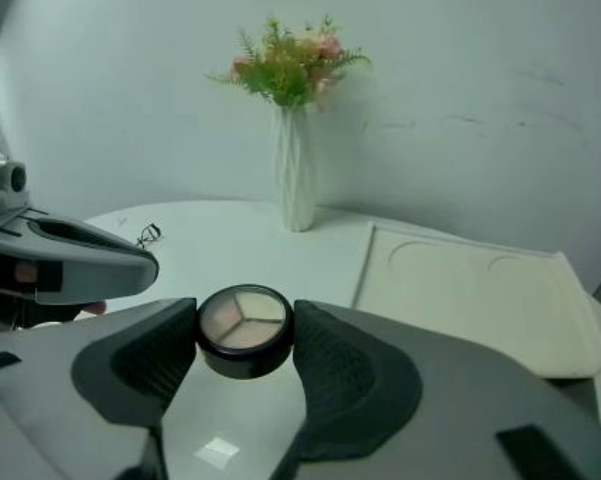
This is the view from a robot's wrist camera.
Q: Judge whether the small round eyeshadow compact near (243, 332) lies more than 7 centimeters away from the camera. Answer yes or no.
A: Yes.
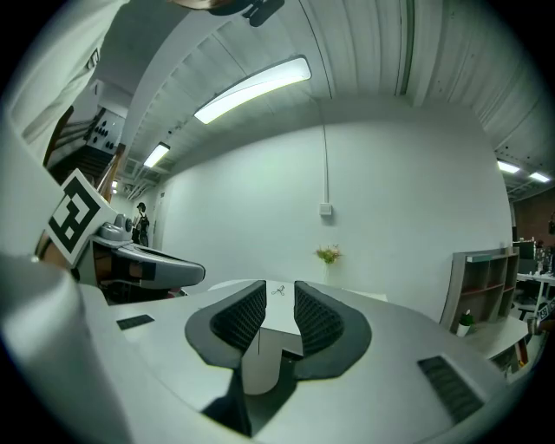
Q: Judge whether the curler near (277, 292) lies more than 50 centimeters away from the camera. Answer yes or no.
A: Yes.
